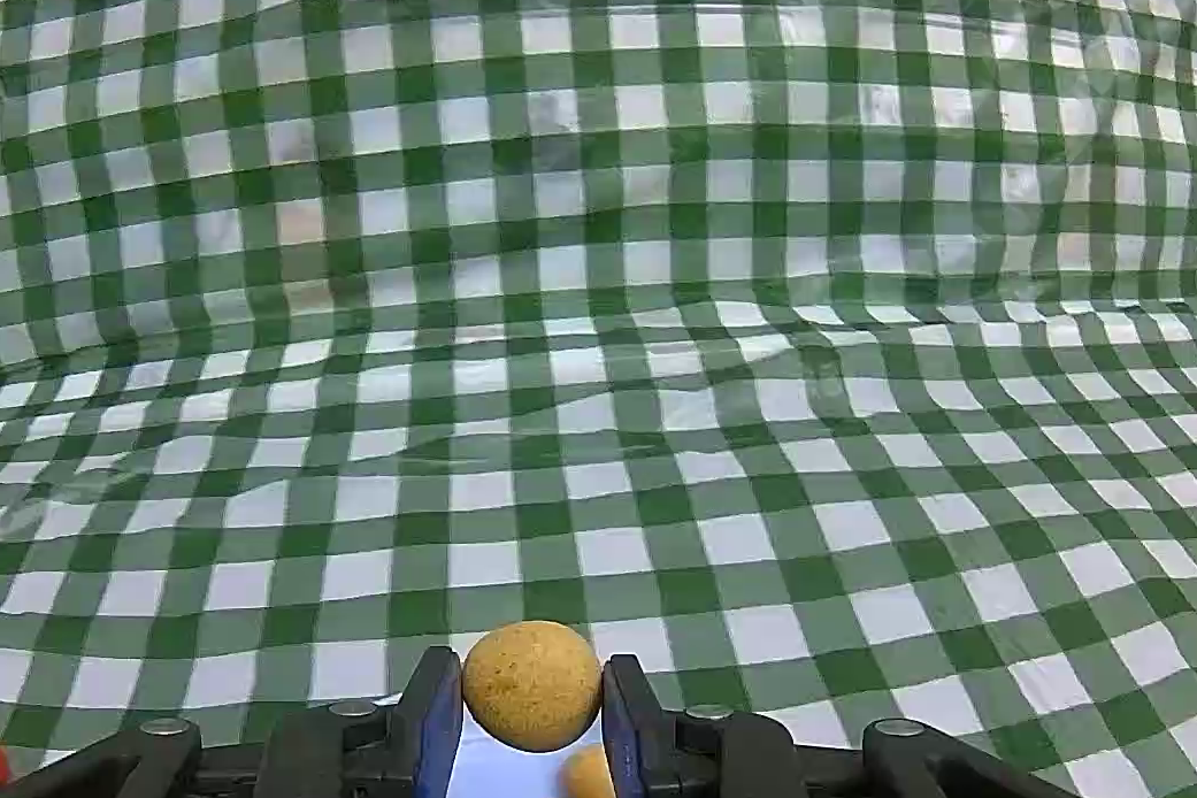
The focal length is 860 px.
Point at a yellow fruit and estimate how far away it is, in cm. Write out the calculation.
Pixel: (530, 677)
Endpoints: (531, 621), (531, 751)
Size in pixels = 751 - 621 = 130 px
Real size ≈ 2.2 cm
Distance from the camera = focal length · real size / size in pixels = 860 · 2.2 / 130 = 14.6 cm
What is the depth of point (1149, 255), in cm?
59.3
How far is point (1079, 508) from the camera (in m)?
0.406
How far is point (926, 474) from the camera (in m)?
0.443
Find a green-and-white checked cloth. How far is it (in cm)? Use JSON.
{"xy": [773, 231], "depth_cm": 60.0}
